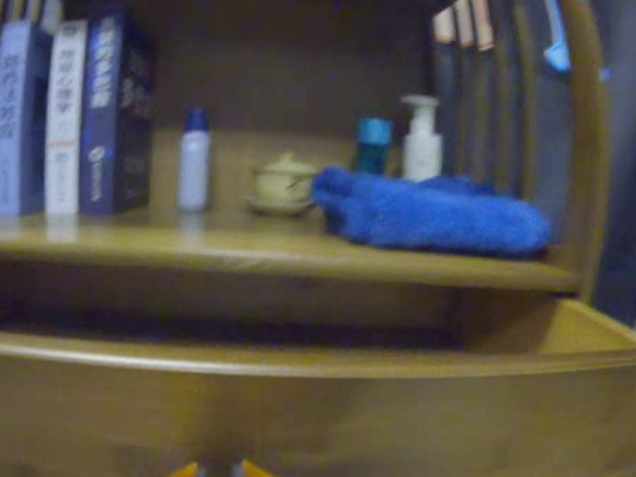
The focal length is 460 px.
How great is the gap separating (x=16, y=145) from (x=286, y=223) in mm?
293

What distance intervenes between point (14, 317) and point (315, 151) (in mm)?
447

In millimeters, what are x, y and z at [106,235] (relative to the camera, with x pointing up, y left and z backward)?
(5, 149, -303)

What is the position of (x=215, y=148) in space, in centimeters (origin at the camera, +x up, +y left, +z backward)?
(14.2, 13.3, -60.5)

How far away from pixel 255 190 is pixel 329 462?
42.6 cm

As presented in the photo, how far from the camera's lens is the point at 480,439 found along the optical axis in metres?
0.15

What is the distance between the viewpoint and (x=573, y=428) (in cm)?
16.1

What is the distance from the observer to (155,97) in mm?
580

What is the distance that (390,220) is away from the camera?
328mm

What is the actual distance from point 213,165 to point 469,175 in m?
0.33

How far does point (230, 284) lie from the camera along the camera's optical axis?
442mm

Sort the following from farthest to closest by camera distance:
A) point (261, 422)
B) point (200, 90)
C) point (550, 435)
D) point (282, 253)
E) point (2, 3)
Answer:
point (200, 90), point (2, 3), point (282, 253), point (550, 435), point (261, 422)

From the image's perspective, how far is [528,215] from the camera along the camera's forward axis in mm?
356

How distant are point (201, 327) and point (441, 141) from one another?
402mm

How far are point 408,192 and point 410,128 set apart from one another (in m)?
0.33

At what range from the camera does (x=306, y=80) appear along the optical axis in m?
0.61

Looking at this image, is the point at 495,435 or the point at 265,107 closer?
the point at 495,435

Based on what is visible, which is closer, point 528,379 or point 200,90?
point 528,379

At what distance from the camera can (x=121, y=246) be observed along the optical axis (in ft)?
0.87

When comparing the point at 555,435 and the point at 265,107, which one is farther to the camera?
the point at 265,107

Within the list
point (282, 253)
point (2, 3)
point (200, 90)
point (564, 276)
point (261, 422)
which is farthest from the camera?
point (200, 90)

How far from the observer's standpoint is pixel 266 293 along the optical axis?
45.2 cm

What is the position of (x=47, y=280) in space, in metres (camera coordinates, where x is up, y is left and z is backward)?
(-0.043, 0.268, -0.401)
